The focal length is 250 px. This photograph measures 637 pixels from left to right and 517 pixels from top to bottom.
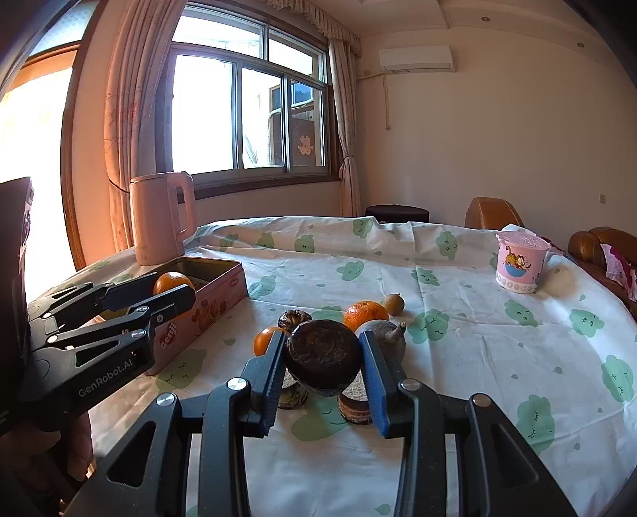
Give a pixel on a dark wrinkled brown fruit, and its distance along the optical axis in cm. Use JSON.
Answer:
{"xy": [323, 353], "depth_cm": 10.2}

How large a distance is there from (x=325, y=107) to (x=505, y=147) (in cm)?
184.3

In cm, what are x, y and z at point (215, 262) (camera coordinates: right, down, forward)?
(-16.5, -1.8, 35.6)

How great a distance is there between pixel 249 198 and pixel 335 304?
4.784 ft

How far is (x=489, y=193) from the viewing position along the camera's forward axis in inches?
74.37

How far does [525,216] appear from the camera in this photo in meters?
1.73

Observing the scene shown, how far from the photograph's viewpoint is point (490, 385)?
16.1cm

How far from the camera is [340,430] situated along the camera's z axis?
0.479ft

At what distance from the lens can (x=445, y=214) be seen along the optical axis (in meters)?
2.22

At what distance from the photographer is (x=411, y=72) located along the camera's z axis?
1792mm

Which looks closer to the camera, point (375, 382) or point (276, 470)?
point (375, 382)

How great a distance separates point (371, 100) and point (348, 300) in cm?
272.7

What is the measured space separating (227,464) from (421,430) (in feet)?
0.16

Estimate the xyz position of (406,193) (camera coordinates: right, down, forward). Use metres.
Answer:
(0.903, -0.849, 2.378)

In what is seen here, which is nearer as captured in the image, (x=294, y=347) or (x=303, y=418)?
(x=294, y=347)

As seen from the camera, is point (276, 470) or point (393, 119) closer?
point (276, 470)

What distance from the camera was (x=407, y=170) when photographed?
7.471 ft

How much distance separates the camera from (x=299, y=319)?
0.25 m
